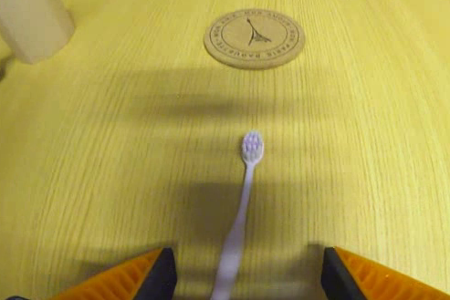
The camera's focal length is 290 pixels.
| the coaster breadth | 91 mm |
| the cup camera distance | 193 mm |
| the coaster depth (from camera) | 253 mm |
